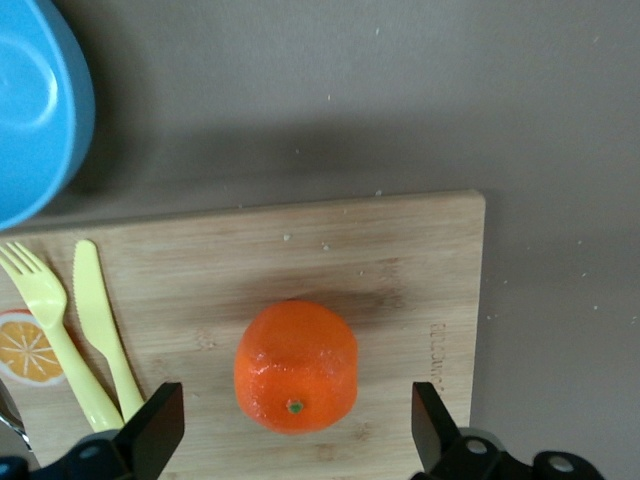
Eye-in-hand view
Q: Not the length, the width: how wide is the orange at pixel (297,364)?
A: 6.7 centimetres
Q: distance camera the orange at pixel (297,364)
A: About 19.6 centimetres from the camera.
